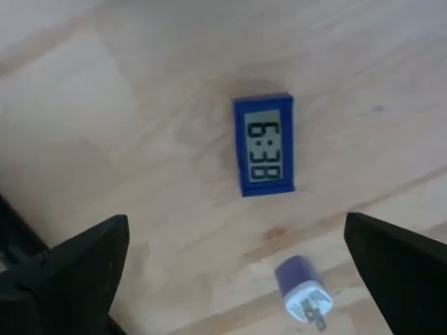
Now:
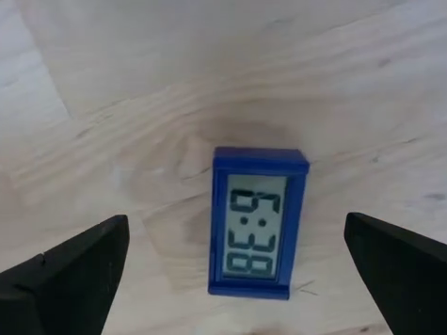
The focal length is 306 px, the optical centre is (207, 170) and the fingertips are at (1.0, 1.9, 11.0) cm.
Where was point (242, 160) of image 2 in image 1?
[250, 102]
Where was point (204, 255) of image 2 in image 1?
[234, 175]
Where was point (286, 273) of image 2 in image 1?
[289, 174]
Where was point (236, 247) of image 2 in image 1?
[256, 162]
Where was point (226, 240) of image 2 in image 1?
[248, 158]
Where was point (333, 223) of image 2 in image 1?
[316, 138]
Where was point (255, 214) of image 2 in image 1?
[264, 137]
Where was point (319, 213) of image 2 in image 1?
[306, 134]
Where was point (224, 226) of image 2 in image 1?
[246, 149]
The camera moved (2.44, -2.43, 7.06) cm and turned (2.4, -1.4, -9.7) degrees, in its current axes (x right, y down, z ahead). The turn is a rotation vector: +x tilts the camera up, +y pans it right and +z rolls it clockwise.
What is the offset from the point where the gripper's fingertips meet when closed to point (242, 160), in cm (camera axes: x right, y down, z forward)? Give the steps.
In image 1: (250, 102)
Lens distortion: small
With the camera's turn undone = (250, 102) rotated by (-2.4, 1.4, 9.7) degrees = (267, 124)
Disparity in y = 124 - 160 = -36 px
Pixels from centre = 124 - 170 = -46 px
Depth = (focal length * move down - pixels from centre * move ahead) / disparity = (306 * (-2.43) - (-46) * 7.06) / (-36) = (-743.58 - (-324.76)) / (-36) = -418.82 / (-36) = 11.6 cm
Right of the camera = (x - centre x) * depth / focal length = (242 - 207) * 11.6 / 306 = 1.3 cm
Down from the camera = (y - centre y) * depth / focal length = (160 - 170) * 11.6 / 306 = -0.4 cm
Offset = (right, down, depth) - fingertips = (1.3, -0.4, 11.6) - (1.0, 1.9, 11.0) = (0.3, -2.3, 0.6) cm
Between the fingers? no
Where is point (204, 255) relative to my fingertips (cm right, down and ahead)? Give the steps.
In image 1: (234, 175)
Lens distortion: small
With the camera's turn undone = (234, 175) rotated by (-2.4, 1.4, 9.7) degrees = (239, 193)
Disparity in y = 193 - 255 = -62 px
Pixels from centre = 193 - 170 = 23 px
Depth = (focal length * move down - pixels from centre * move ahead) / disparity = (306 * (-2.43) - 23 * 7.06) / (-62) = (-743.58 - 162.38) / (-62) = -905.96 / (-62) = 14.6 cm
Right of the camera = (x - centre x) * depth / focal length = (204 - 207) * 14.6 / 306 = -0.1 cm
Down from the camera = (y - centre y) * depth / focal length = (255 - 170) * 14.6 / 306 = 4.1 cm
Offset = (right, down, depth) - fingertips = (-0.1, 4.1, 14.6) - (1.0, 1.9, 11.0) = (-1.1, 2.2, 3.6) cm
Between the fingers? no
